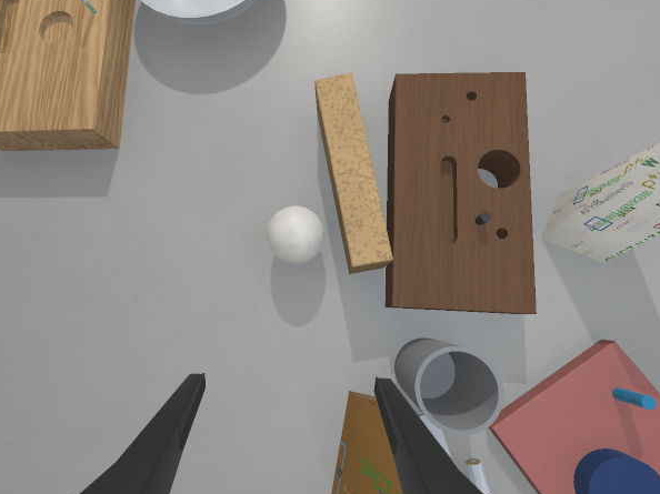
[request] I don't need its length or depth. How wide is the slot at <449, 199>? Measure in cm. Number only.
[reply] 1
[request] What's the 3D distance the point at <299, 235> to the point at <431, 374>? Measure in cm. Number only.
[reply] 14
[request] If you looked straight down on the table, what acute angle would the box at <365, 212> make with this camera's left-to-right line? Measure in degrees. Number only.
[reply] 79
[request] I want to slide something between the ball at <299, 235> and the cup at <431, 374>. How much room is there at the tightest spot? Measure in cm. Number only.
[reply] 9
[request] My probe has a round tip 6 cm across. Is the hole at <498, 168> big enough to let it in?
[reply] No.
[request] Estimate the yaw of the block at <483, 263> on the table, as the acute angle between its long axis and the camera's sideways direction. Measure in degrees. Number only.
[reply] 88
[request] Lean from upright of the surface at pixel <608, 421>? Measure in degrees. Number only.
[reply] 90
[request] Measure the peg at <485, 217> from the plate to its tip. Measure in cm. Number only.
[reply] 1
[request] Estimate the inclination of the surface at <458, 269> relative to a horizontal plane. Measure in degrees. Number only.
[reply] 0
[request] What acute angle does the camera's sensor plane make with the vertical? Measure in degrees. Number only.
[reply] 80
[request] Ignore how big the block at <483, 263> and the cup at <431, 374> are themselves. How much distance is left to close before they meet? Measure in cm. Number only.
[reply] 2
